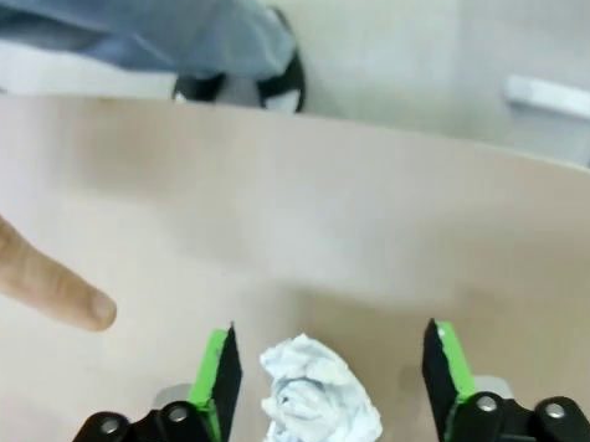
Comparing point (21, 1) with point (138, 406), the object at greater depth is point (21, 1).
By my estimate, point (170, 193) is 202 mm from the camera.
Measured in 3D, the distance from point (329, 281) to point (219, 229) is 53 mm.
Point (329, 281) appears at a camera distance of 186 mm.
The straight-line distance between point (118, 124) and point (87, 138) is 21 mm.
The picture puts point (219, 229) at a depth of 197 mm.
